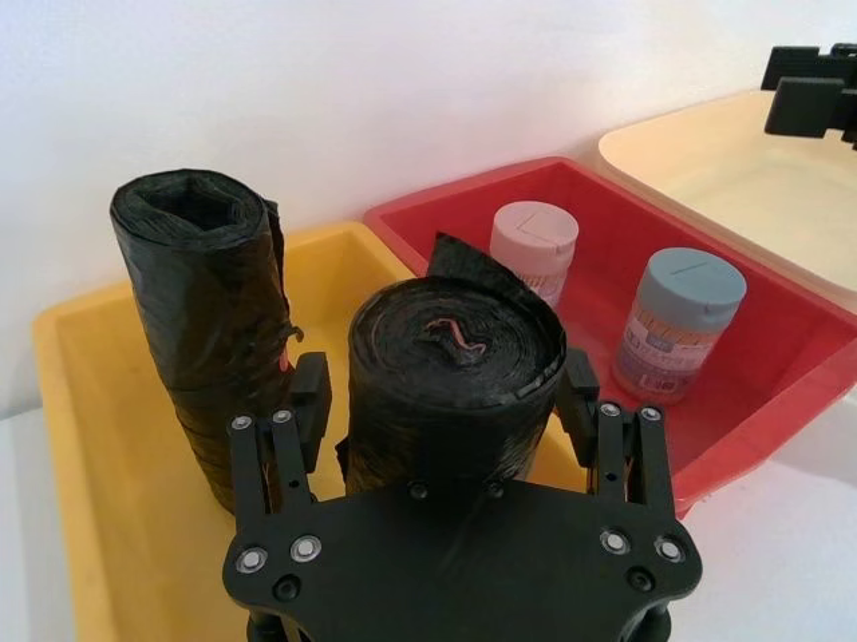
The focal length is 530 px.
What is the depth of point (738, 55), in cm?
51.6
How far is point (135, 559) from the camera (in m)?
0.23
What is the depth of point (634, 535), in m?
0.11
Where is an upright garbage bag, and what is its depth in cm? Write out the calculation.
Position in the image: (451, 351)
Edges: (350, 360), (560, 378)
Apparent size = √((560 − 350)² + (378 − 360)²) = 211 px
True size ≈ 4.9 cm
Depth = focal length × true size / apparent size = 530 × 4.9 / 211 = 12.3 cm
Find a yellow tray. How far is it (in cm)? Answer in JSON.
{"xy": [82, 401], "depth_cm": 24.9}
